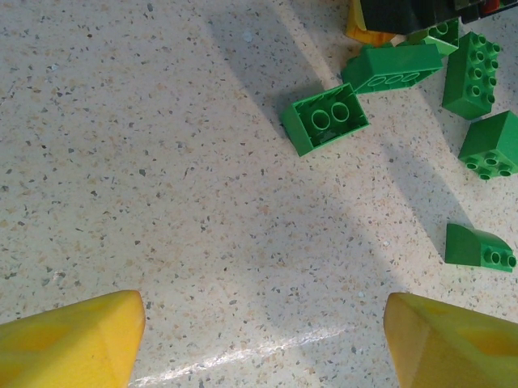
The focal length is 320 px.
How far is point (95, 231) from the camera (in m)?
0.169
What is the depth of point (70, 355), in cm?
6.0
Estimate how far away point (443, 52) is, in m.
0.255
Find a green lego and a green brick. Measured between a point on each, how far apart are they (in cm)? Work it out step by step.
Green lego: pixel (317, 120), depth ~ 20.6 cm
Green brick: pixel (468, 97), depth ~ 24.7 cm
Difference in the image plane ~ 13.0 cm
Depth difference = 24.7 - 20.6 = 4.1 cm
Straight-line distance = sqrt(difference in the image plane**2 + depth difference**2) = sqrt(13.0**2 + 4.1**2) = 13.6 cm
